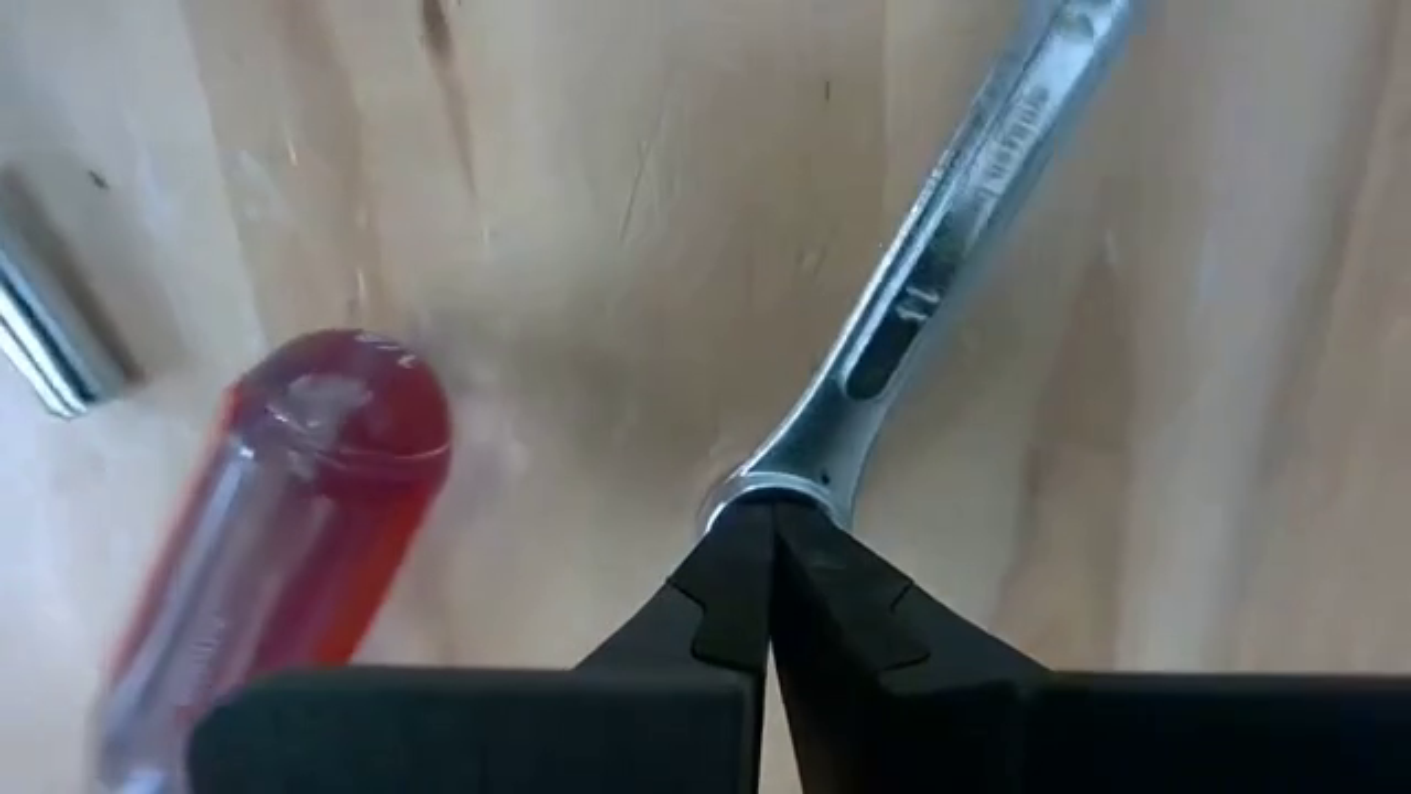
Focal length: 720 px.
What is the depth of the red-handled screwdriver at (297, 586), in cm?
8.3
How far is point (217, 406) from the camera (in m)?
0.094
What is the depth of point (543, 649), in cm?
10.4
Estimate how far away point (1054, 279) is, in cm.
8.6
